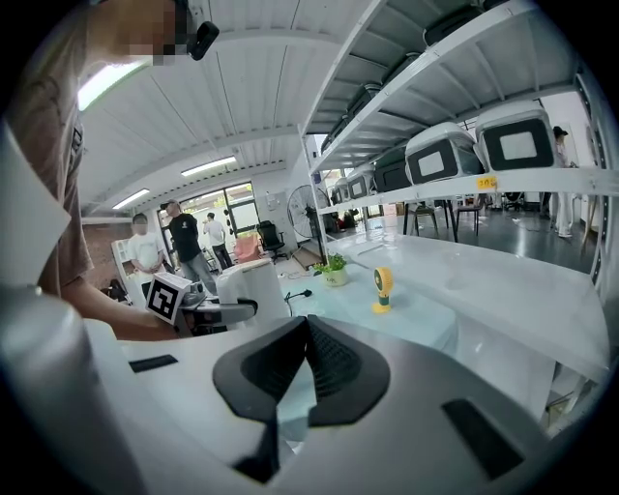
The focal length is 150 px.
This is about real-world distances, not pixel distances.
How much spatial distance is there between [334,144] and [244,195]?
12.744 ft

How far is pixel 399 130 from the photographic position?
73.3 centimetres

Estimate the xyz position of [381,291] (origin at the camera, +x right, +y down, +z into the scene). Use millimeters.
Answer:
(226, 148, 418)

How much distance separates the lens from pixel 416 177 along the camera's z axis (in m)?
0.557

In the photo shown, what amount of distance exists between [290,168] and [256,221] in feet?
6.572

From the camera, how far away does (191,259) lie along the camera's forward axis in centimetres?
182.7

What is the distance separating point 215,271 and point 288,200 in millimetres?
3077

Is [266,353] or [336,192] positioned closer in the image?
[266,353]

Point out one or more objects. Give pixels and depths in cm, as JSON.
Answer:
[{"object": "kettle", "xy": [253, 289], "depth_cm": 31.6}]

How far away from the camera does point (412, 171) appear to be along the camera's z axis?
22.14 inches

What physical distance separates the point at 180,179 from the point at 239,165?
1.714 m

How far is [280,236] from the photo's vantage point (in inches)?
166.47

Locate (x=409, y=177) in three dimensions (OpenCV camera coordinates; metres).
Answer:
(0.492, -0.329, 0.598)

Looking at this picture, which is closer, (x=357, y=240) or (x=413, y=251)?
(x=413, y=251)

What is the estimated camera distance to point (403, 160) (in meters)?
0.619

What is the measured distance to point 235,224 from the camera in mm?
4035

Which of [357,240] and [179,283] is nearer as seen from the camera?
[179,283]

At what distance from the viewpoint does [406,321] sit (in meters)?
0.356
